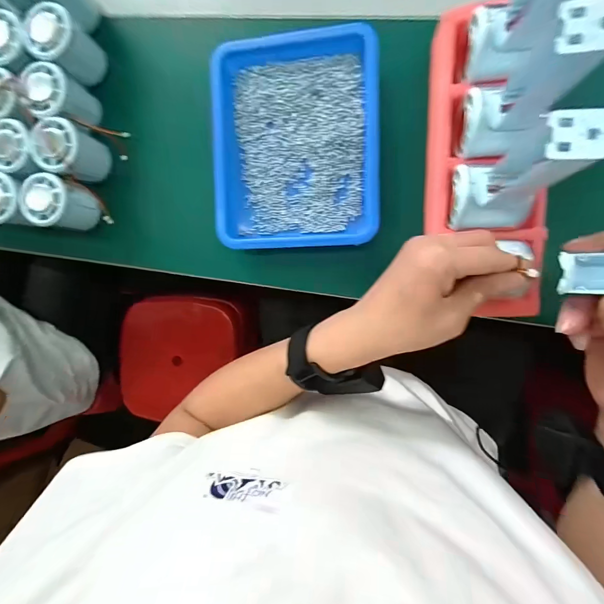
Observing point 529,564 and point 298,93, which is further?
point 298,93

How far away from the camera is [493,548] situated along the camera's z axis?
0.20 meters

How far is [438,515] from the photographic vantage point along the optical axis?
213mm

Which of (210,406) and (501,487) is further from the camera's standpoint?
(210,406)

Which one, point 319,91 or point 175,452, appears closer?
point 175,452

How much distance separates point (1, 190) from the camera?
0.36 metres

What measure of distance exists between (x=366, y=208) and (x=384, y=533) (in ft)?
0.93

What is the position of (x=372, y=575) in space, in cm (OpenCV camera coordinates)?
(3.6, 13.8, 16.2)

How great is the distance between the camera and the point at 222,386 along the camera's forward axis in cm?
34.0

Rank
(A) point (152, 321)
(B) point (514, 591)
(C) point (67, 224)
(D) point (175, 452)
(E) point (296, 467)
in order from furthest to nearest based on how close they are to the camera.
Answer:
(A) point (152, 321) → (C) point (67, 224) → (D) point (175, 452) → (E) point (296, 467) → (B) point (514, 591)

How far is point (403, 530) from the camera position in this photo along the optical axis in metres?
0.20

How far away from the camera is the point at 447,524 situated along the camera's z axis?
20.8 cm

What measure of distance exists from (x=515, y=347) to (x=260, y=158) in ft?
1.43

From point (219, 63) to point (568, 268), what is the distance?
1.222ft

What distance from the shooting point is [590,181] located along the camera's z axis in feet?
1.18

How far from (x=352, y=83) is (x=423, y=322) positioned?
26.8 centimetres

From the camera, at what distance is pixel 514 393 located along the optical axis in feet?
1.54

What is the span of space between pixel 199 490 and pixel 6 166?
40.9 cm

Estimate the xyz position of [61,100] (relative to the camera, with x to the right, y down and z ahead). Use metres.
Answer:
(-0.258, -0.216, 0.340)

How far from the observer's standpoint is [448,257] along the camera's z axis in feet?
0.69

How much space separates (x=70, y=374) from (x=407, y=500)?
67.1 cm

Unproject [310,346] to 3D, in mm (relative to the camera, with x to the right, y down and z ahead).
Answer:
(7, 39, 279)

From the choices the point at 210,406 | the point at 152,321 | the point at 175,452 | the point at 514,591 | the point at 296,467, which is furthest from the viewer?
the point at 152,321
